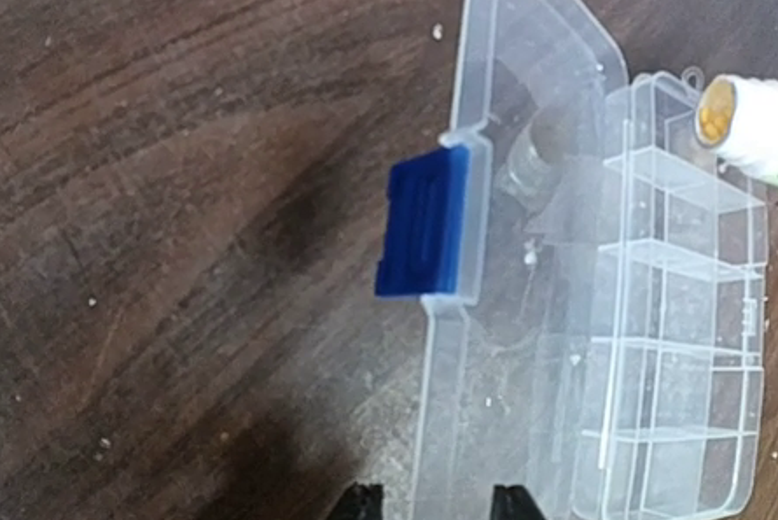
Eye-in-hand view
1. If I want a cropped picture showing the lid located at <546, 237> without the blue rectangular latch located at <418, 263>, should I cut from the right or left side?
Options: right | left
left
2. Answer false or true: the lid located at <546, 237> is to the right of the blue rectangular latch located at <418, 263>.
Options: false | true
true
